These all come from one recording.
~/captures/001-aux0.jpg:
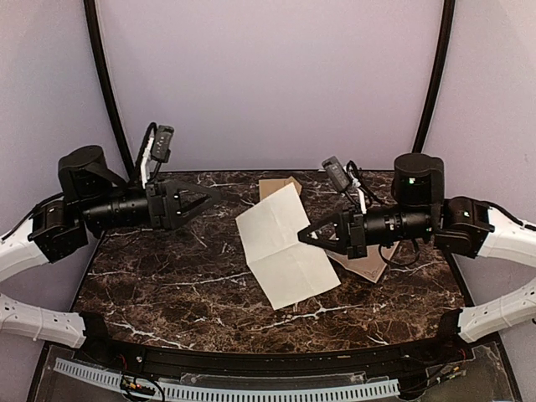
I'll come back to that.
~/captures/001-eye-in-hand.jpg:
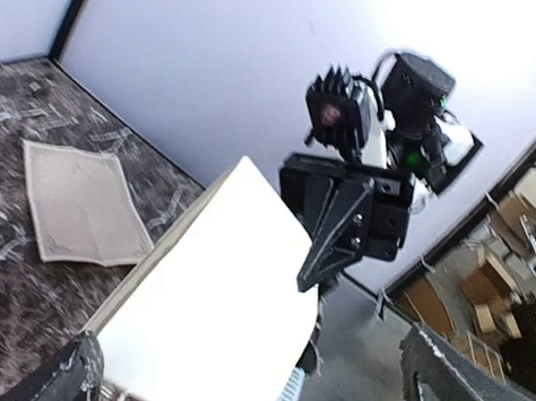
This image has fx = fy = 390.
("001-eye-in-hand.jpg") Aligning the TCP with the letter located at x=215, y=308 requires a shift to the left.
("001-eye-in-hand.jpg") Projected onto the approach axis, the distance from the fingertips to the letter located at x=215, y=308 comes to 7 centimetres.
